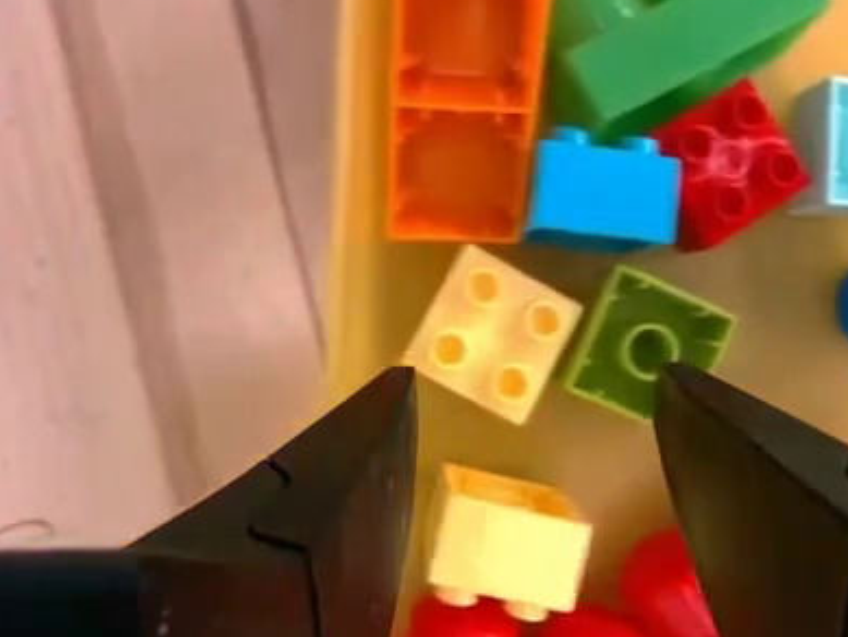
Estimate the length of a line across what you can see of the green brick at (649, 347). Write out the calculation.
Physical size ≈ 3.1 cm
Edges: (620, 410), (677, 288)
Size in the image = √((677 − 620)² + (410 − 288)²) = 135 px
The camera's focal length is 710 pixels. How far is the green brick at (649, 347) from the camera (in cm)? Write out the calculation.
Distance from the camera = focal length × physical size ÷ size in the image = 710 × 3.1 ÷ 135 = 16.3 cm
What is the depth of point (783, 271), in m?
0.193
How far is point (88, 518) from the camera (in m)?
0.172
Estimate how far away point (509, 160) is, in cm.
16.0
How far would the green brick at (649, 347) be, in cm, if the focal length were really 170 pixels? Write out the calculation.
Distance from the camera = focal length × physical size ÷ size in the image = 170 × 3.1 ÷ 135 = 3.9 cm
